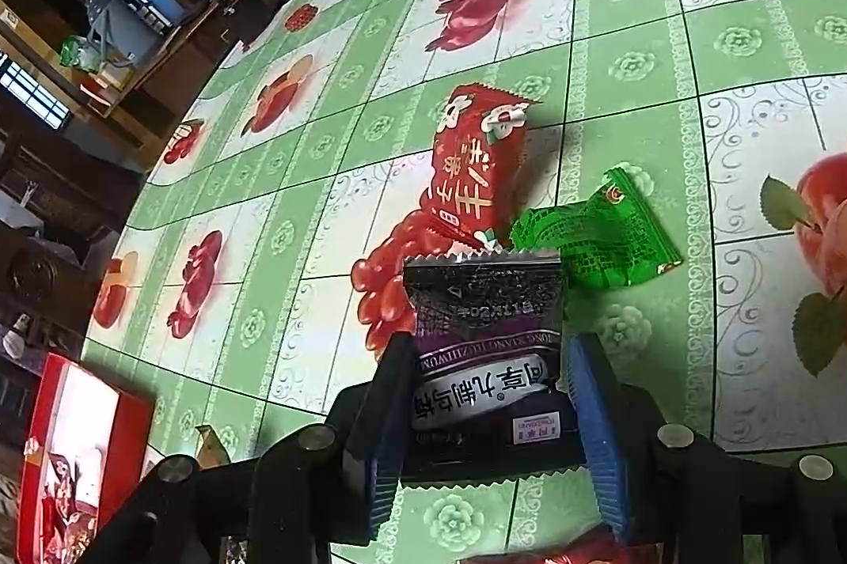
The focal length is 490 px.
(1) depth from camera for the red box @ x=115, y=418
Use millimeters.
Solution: 236 millimeters.
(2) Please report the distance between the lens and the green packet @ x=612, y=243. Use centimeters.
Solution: 15.9 centimeters.
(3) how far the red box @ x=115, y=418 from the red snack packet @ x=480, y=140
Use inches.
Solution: 12.0 inches.
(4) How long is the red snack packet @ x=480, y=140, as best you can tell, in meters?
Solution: 0.063 meters.
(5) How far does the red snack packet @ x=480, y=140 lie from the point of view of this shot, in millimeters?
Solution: 175 millimeters.
